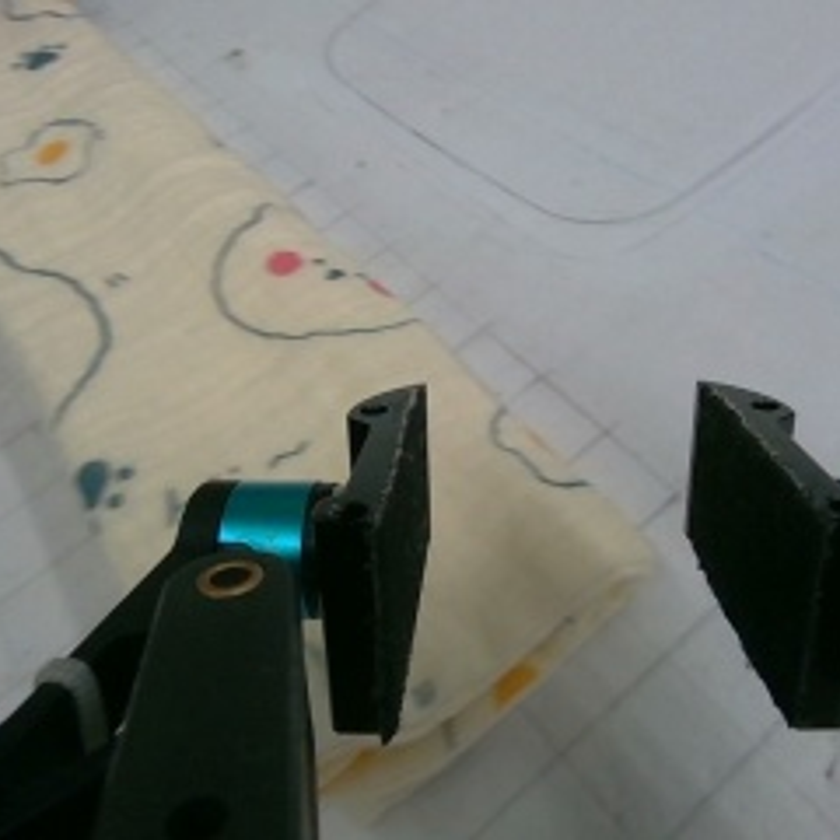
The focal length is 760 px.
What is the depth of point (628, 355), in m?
0.16
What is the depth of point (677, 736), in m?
0.12
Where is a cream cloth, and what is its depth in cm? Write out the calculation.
Location: (201, 330)
Opposite edges: (72, 464), (318, 235)
Span in the image = √((318 - 72)² + (464 - 235)²) = 336 px
True span ≈ 7.1 cm
Depth = focal length · true span / span in the image = 760 · 7.1 / 336 = 16.1 cm
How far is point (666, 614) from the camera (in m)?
0.13
